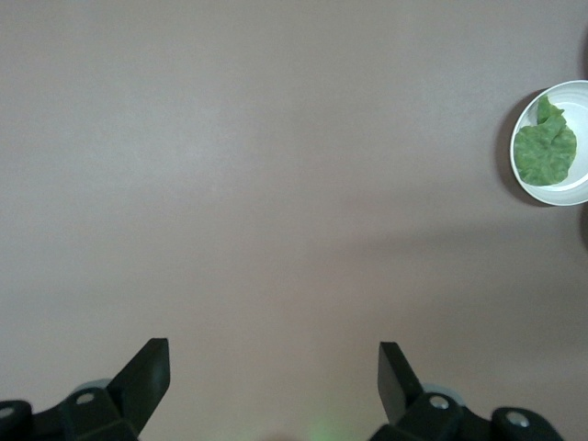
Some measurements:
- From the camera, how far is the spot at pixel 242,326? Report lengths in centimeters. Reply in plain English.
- From the viewpoint of this photo, the spot at pixel 242,326 is 65.3 centimeters away.
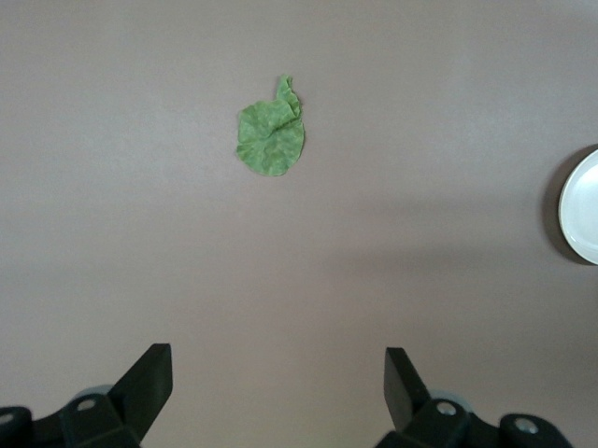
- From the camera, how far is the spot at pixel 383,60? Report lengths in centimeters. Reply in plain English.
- From the viewpoint of this photo, the spot at pixel 383,60 is 54.7 centimeters away.
